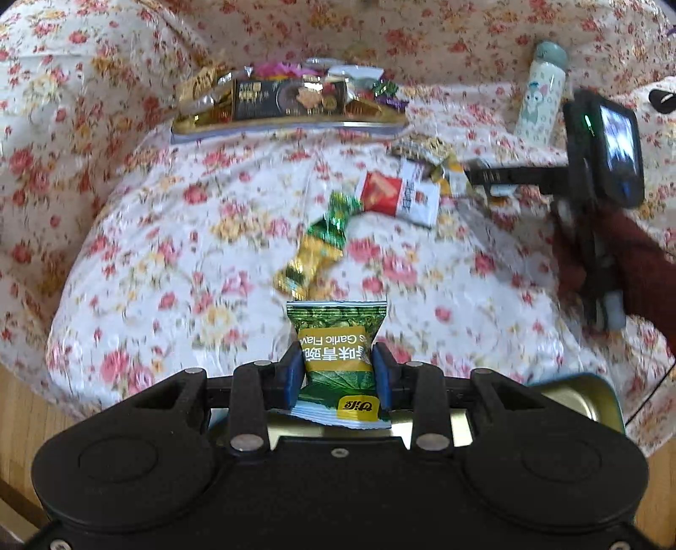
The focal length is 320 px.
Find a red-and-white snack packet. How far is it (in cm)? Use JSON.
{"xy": [407, 197], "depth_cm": 27.9}
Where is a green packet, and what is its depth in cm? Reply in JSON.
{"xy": [336, 333], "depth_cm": 14.5}
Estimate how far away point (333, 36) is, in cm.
38.9
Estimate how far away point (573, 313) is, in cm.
23.5
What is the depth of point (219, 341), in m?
0.204
